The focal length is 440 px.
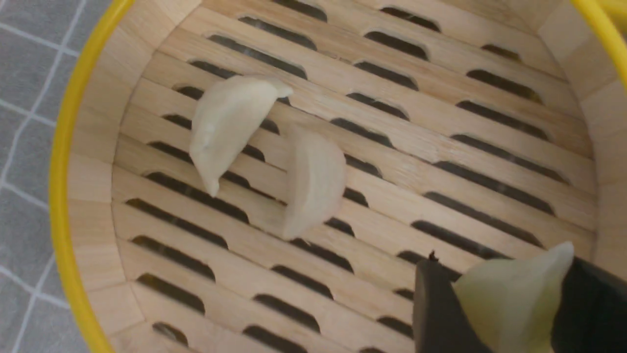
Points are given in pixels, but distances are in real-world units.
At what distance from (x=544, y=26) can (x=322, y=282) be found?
0.142 meters

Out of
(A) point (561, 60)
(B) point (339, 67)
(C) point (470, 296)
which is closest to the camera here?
(C) point (470, 296)

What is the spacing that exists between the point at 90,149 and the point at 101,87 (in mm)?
26

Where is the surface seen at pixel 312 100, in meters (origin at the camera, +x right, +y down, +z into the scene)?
(-0.005, -0.039, 0.206)

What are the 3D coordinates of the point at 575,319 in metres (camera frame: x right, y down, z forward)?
(0.054, 0.029, 0.096)

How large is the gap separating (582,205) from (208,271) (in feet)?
0.528

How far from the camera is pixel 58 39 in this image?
238 mm

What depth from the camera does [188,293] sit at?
0.200 metres

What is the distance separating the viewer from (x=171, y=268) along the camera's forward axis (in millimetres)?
198

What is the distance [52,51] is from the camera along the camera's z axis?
23.8cm

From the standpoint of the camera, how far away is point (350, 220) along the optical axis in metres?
0.195

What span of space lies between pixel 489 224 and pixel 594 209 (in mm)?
41

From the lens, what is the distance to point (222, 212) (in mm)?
203

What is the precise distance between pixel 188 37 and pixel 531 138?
6.31 inches

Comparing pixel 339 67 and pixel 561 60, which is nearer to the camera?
pixel 561 60

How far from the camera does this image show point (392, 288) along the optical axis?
18.8 centimetres

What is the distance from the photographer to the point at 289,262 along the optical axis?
195 mm

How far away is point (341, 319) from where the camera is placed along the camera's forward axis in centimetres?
18.7

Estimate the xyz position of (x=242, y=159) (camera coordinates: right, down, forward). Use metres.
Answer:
(-0.037, -0.011, 0.202)

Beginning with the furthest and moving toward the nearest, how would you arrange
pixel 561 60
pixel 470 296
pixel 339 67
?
pixel 339 67 > pixel 561 60 > pixel 470 296

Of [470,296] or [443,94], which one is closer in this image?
[470,296]
